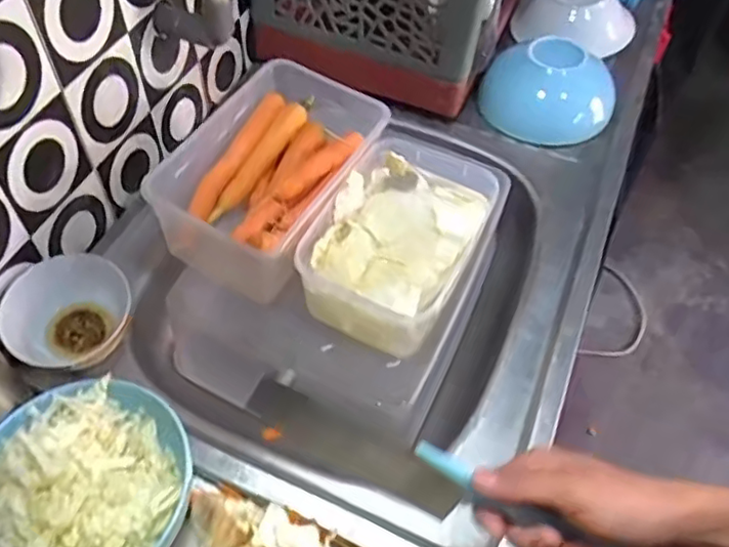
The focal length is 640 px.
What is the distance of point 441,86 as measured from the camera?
775mm

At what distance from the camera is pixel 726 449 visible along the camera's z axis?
1.455 m

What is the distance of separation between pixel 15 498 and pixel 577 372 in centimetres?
127.0

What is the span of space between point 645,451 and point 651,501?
117.3 centimetres

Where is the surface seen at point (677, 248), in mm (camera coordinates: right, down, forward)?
(802, -65, 1710)

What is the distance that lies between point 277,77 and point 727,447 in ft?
4.333

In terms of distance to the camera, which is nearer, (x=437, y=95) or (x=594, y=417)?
(x=437, y=95)

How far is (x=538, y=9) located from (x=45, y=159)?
0.661 m

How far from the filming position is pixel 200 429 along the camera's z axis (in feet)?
1.865

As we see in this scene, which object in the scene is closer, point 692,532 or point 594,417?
point 692,532

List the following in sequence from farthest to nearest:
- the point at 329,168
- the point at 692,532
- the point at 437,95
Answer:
the point at 437,95 → the point at 329,168 → the point at 692,532

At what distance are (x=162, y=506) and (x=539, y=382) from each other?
359 millimetres

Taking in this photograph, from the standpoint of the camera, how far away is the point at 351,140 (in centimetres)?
66.0

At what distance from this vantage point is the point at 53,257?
611 millimetres

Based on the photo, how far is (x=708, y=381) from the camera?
1.550m

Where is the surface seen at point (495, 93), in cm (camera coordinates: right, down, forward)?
(16.7, -23.2, 84.1)

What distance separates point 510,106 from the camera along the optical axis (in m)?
0.845

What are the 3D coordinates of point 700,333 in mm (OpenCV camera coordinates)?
(811, 145, 1612)

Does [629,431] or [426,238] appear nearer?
[426,238]

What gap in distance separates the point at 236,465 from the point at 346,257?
0.680 ft

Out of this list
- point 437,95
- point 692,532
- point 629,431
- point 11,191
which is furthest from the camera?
point 629,431

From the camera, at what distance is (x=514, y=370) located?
0.621 metres

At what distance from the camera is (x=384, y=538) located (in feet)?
1.742
